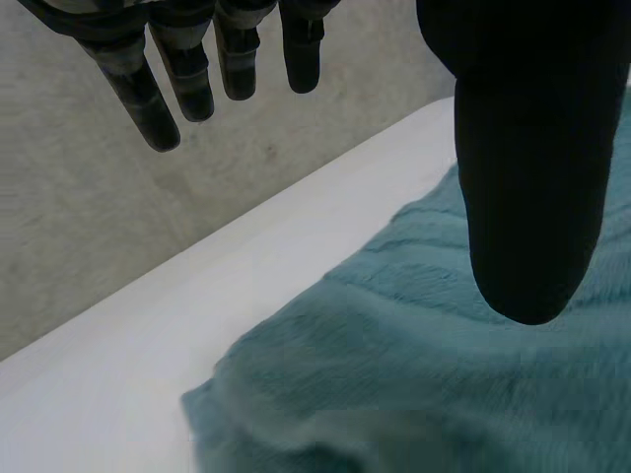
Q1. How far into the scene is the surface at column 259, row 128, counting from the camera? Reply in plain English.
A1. The z-distance from the camera to the surface at column 259, row 128 is 68.9 centimeters.

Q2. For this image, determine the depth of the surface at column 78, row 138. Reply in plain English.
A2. The distance between the lens and the surface at column 78, row 138 is 54.2 centimeters.

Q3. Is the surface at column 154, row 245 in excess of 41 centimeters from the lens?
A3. Yep.

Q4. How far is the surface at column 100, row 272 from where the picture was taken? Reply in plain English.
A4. Seen from the camera, the surface at column 100, row 272 lies at a depth of 57.1 centimeters.

